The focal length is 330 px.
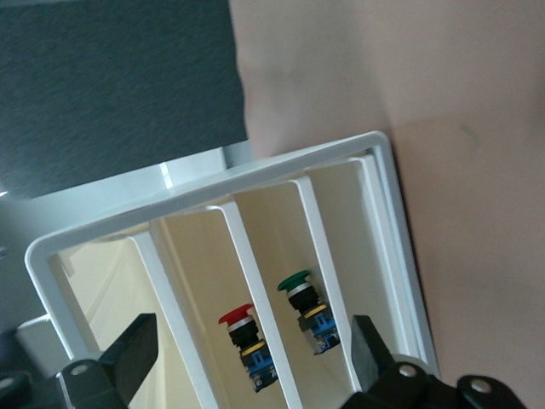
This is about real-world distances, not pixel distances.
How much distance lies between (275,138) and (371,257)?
0.300 metres

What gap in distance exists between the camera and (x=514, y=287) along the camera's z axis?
0.747 ft

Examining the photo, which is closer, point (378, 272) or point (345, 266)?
point (345, 266)

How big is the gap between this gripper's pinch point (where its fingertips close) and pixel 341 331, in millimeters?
164

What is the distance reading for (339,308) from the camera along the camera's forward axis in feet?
0.981

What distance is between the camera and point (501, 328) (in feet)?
0.814

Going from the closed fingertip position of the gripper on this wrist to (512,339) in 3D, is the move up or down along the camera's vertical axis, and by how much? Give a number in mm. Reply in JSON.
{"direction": "down", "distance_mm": 35}

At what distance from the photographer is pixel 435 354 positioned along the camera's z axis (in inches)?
13.22

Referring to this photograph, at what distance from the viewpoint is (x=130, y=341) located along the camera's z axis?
0.405 feet

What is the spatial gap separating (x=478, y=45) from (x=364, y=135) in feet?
0.344

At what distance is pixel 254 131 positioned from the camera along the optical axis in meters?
0.667

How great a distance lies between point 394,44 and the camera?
0.260 m

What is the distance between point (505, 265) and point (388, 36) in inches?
7.67

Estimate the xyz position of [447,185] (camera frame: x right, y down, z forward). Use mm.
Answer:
(134, -18, 255)

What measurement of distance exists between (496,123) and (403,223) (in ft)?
0.416

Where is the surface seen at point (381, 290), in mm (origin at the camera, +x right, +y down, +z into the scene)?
(113, 88, 350)

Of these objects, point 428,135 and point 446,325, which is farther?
point 446,325

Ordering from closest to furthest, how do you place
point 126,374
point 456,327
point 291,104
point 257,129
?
point 126,374
point 456,327
point 291,104
point 257,129

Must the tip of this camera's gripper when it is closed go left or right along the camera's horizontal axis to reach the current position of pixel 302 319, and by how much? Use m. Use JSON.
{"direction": "right", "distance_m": 0.038}

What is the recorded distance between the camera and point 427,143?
260mm

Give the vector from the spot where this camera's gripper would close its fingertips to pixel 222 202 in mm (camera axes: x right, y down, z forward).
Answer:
(-30, -67, 90)

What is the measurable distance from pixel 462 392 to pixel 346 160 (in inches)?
8.69

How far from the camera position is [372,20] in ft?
0.898

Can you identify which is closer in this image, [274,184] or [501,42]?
[501,42]

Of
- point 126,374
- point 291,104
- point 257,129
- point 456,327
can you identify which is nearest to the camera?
point 126,374

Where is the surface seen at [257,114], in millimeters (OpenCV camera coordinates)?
(-33, -174, 614)

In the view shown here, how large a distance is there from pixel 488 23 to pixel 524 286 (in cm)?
16.9
